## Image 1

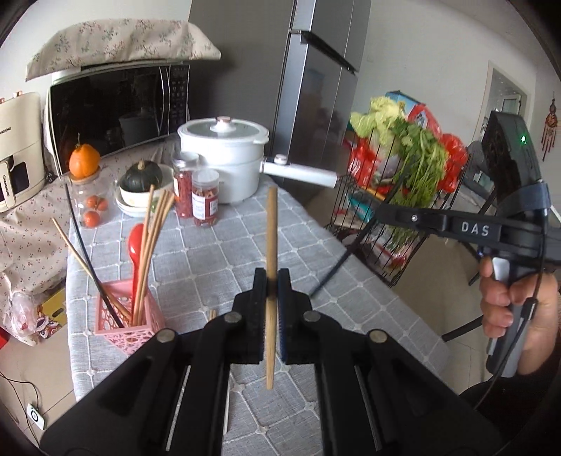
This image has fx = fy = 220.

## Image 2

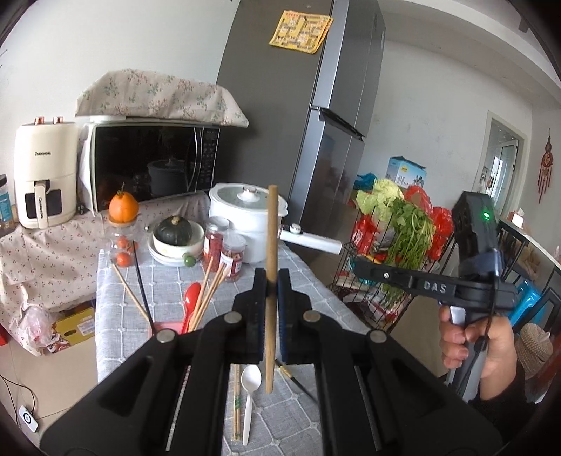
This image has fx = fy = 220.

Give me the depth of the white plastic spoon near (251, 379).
It's 309mm away.
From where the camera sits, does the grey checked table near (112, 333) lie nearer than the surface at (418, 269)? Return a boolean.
True
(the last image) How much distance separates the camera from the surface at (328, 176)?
Somewhere near 906mm.
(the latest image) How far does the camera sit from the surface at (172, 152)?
It's about 600mm away.
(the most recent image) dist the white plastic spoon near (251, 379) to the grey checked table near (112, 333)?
roughly 284mm
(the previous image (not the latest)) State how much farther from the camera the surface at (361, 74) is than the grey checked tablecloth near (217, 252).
Approximately 1678mm.
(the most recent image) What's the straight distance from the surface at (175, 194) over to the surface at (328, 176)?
They're about 626mm apart.
